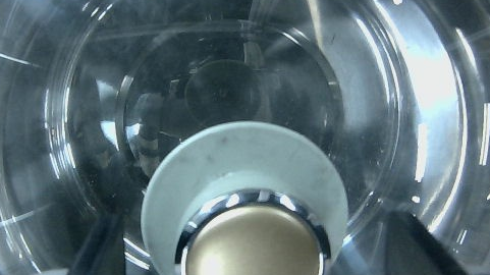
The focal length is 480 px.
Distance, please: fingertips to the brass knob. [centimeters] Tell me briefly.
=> About 2.3 cm from the brass knob.
